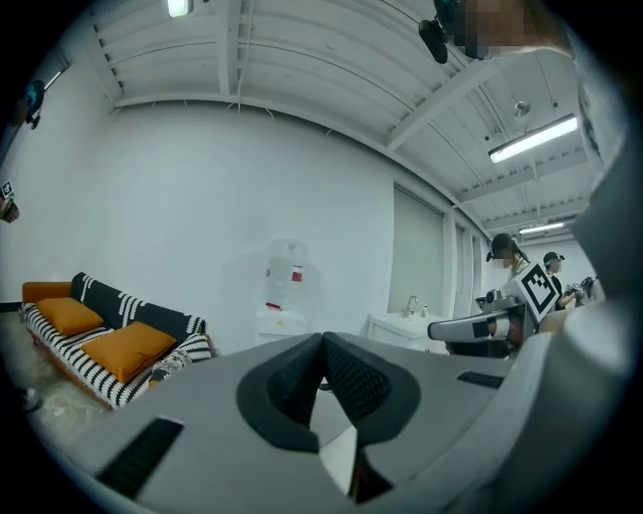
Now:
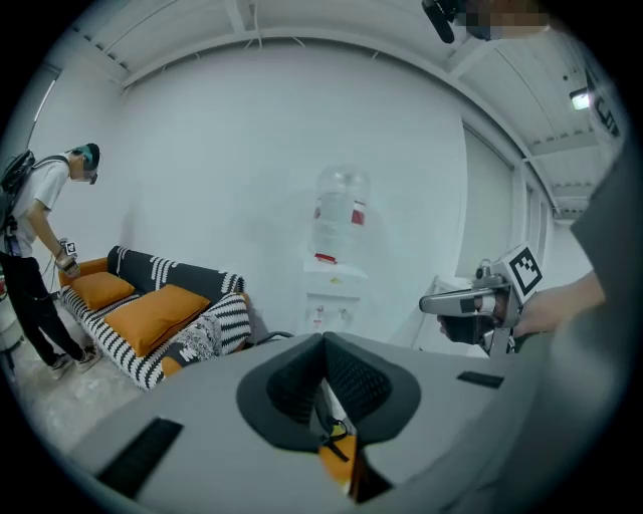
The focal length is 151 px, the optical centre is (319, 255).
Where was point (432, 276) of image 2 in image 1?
[365, 314]
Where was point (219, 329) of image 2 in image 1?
[190, 362]
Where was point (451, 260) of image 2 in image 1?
[382, 300]
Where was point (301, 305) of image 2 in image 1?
[256, 342]
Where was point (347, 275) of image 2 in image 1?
[289, 319]
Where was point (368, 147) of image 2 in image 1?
[311, 217]
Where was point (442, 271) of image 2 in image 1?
[374, 309]
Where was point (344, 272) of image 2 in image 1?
[287, 317]
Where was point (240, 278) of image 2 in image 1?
[203, 321]
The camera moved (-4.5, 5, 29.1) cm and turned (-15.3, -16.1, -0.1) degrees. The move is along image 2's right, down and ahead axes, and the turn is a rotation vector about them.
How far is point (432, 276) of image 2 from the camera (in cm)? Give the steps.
In image 1: (365, 314)
Lens distortion: too large to triangulate
Depth by eye ≈ 102.3 cm
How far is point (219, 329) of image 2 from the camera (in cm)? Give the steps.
In image 1: (190, 362)
Lens distortion: too large to triangulate
Depth by eye ≈ 54.5 cm
